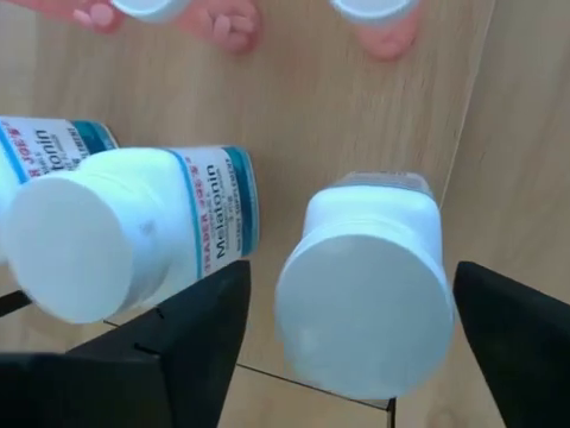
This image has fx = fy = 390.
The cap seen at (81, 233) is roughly 0.040 m across.
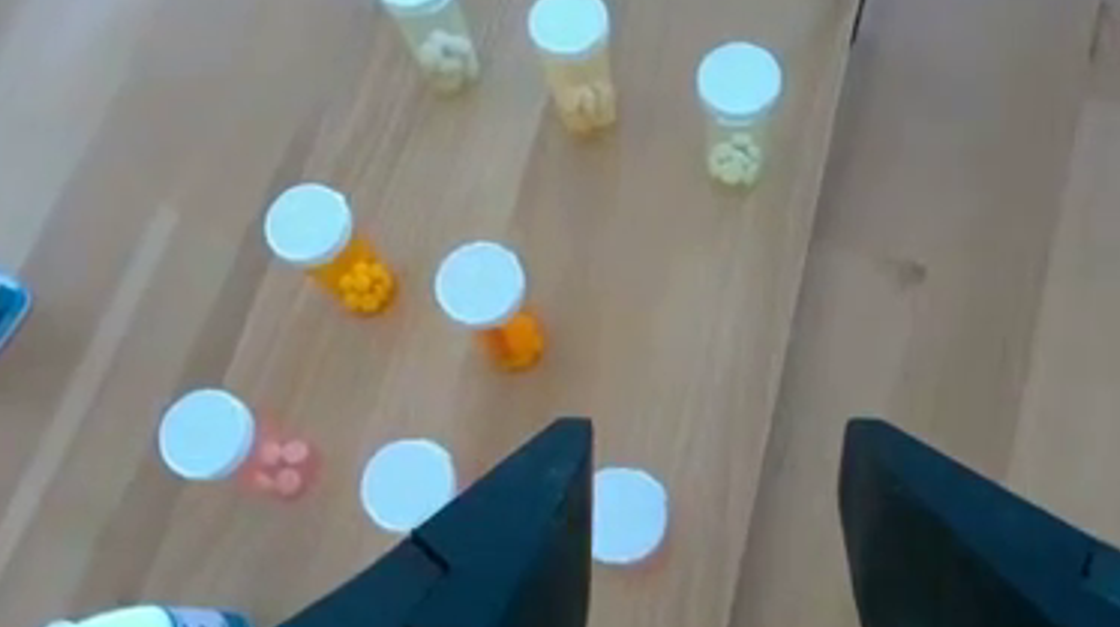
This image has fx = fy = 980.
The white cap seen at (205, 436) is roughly 0.028 m across.
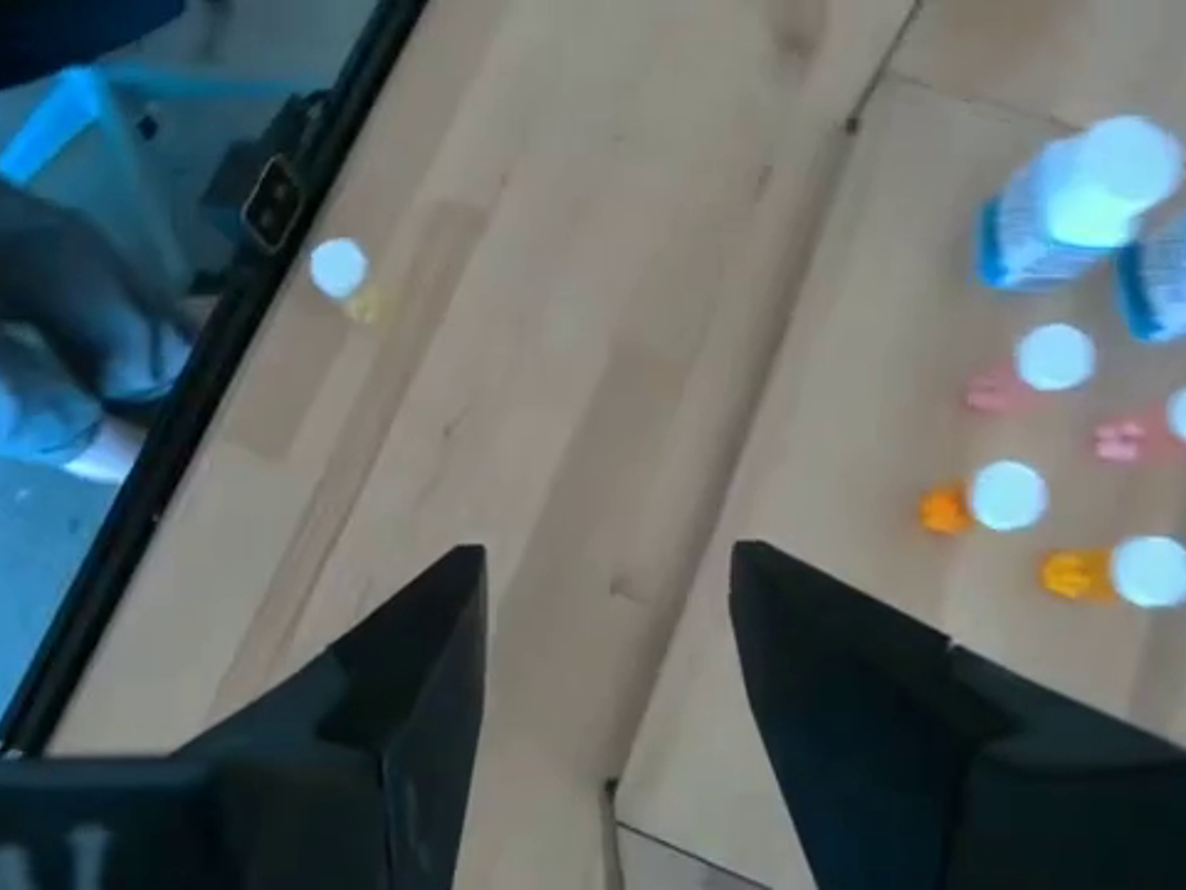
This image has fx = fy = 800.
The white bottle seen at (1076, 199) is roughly 0.054 m across.
